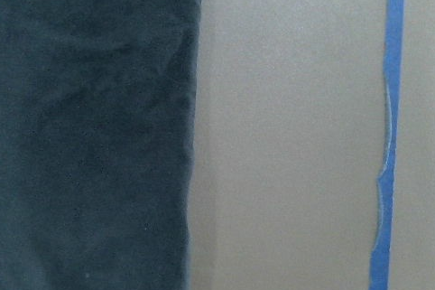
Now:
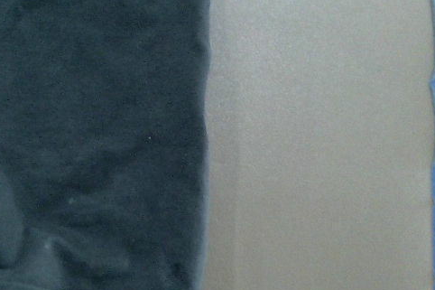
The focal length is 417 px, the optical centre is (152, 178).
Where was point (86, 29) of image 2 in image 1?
[96, 134]
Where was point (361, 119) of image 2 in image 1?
[316, 210]
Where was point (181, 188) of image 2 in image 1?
[169, 269]
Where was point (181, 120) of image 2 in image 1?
[170, 214]
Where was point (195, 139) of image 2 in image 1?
[180, 230]
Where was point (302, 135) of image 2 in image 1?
[267, 223]
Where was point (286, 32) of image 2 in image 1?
[258, 133]
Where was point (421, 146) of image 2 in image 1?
[365, 234]
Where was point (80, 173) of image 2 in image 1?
[94, 254]
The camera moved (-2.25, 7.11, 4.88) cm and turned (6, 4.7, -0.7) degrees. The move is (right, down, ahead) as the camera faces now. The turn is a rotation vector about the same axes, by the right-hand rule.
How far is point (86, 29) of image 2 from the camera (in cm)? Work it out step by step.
Match in image 1: (96, 134)
Lens distortion: small
With the camera's turn undone = (96, 134) rotated by (-6, -4.7, 0.7) degrees = (61, 177)
Shift in y = 177 - 29 = 148 px
Pixels from centre = 177 - 178 = -1 px
Depth = (focal length * move down - pixels from centre * move ahead) / shift = (417 * 7.11 - (-1) * 4.88) / 148 = (2964.87 - (-4.88)) / 148 = 2969.75 / 148 = 20.1 cm
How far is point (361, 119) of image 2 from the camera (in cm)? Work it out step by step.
Match in image 1: (316, 210)
Lens distortion: small
With the camera's turn undone = (316, 210) rotated by (-6, -4.7, 0.7) degrees = (279, 255)
Shift in y = 255 - 119 = 136 px
Pixels from centre = 255 - 178 = 77 px
Depth = (focal length * move down - pixels from centre * move ahead) / shift = (417 * 7.11 - 77 * 4.88) / 136 = (2964.87 - 375.76) / 136 = 2589.11 / 136 = 19.0 cm
